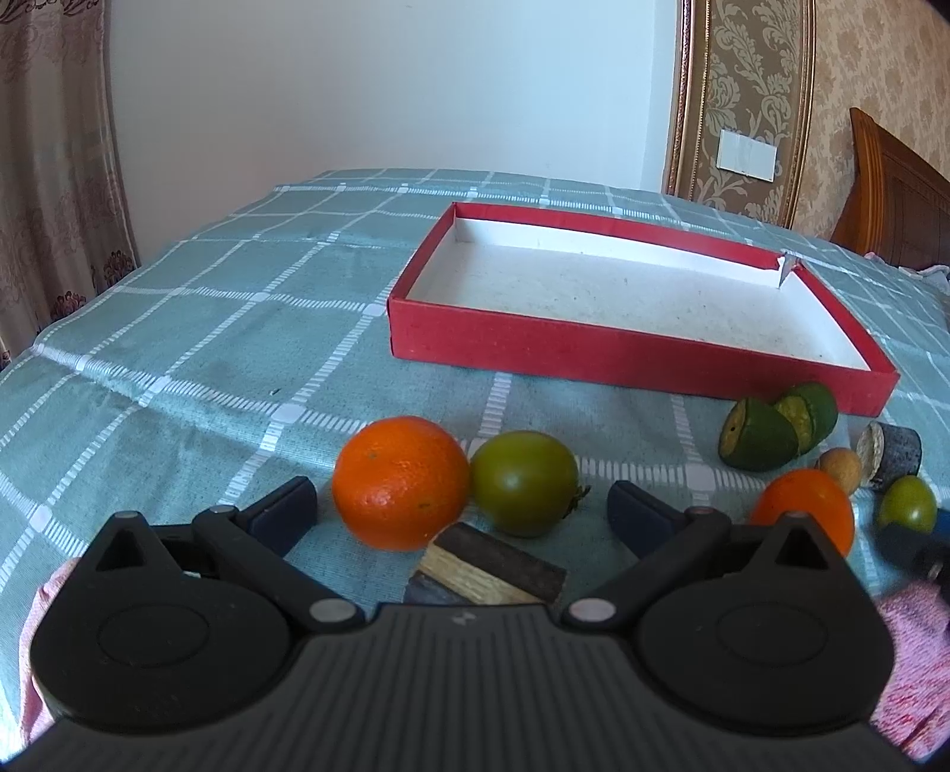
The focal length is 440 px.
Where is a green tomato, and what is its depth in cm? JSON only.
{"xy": [524, 484], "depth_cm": 12.9}
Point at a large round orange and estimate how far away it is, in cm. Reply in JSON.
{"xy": [401, 481], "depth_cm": 12.2}
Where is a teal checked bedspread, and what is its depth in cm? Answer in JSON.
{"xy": [196, 333], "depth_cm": 24.5}
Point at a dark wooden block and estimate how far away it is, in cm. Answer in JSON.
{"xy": [493, 568], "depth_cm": 10.1}
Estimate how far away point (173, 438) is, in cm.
17.1
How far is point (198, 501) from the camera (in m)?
0.145
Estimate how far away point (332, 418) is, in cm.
18.8
